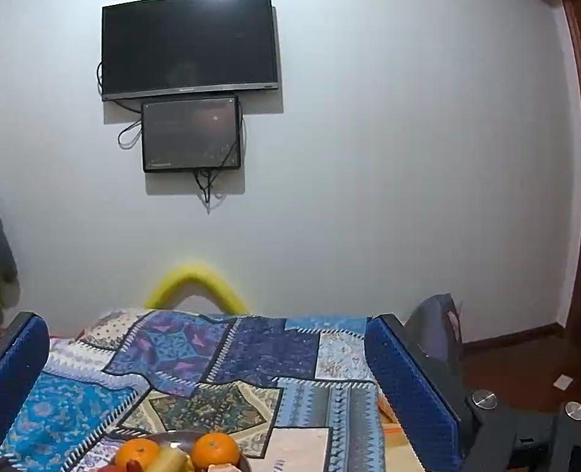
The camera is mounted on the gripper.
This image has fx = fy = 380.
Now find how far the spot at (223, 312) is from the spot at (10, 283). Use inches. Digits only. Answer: 41.7
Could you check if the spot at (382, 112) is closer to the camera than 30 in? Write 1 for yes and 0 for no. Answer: 0
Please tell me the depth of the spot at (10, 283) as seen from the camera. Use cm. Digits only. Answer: 145.1
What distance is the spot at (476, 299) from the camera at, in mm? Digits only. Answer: 1736
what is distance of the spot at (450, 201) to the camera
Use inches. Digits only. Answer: 63.8
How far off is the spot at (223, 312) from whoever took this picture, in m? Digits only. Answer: 1.596
